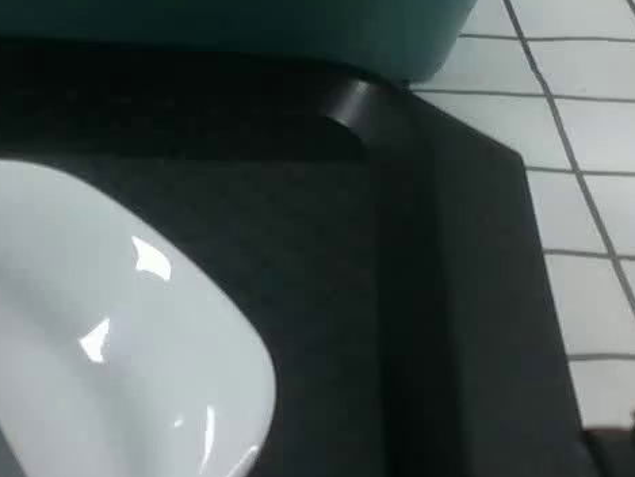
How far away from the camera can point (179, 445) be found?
0.25 m

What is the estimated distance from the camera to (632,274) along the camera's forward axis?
1.147 feet

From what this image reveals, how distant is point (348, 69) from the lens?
0.39 metres

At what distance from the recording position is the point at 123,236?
0.29 m

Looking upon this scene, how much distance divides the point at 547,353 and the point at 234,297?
0.09 meters

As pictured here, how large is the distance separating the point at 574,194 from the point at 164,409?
0.543 feet

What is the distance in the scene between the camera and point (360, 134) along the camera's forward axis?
381mm

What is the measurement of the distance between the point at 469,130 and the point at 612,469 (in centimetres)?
25.3

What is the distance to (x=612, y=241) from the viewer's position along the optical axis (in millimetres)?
359

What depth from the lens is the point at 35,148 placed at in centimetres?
36.5

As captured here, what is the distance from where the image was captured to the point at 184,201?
0.35 meters

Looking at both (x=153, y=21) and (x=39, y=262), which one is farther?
(x=153, y=21)

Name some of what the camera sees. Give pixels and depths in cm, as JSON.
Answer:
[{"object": "dish", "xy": [153, 388], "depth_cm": 26.9}]

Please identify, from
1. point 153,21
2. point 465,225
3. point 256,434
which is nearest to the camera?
point 256,434

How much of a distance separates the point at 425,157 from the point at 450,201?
0.03 metres

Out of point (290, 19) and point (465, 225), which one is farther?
point (290, 19)

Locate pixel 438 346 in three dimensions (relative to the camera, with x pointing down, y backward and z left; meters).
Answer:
(0.025, -0.286, -0.028)

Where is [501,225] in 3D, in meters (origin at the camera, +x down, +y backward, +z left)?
(-0.003, -0.316, -0.047)
